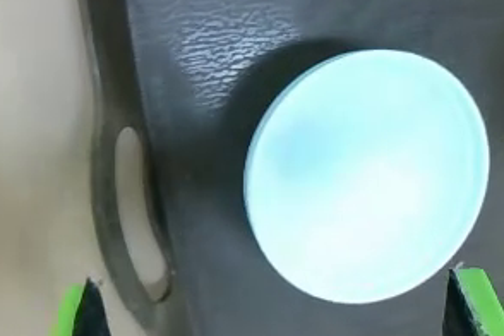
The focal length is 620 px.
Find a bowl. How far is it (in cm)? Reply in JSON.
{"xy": [367, 175], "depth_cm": 26.4}
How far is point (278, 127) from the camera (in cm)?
24.7
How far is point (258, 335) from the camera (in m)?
0.32
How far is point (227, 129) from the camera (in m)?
0.29
